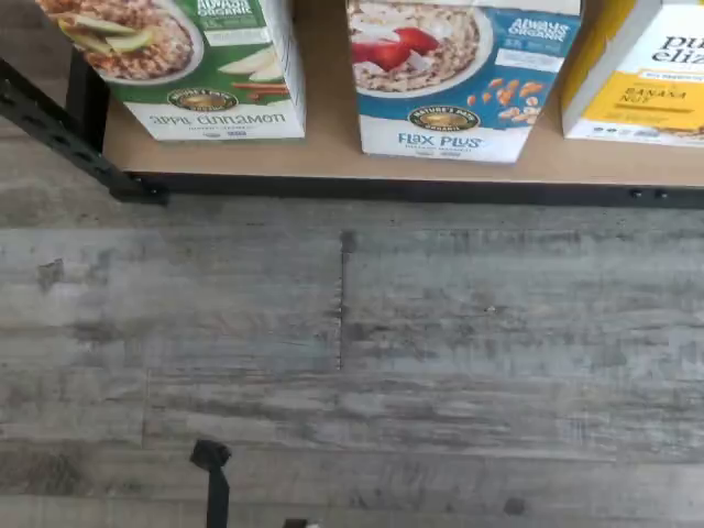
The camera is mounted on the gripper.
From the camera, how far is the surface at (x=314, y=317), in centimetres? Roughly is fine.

The camera is 61 cm from the surface at (x=314, y=317).

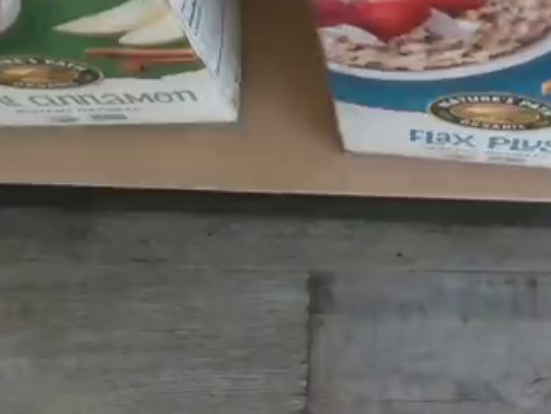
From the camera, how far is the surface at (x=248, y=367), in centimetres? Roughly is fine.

The camera is 52 cm from the surface at (x=248, y=367).

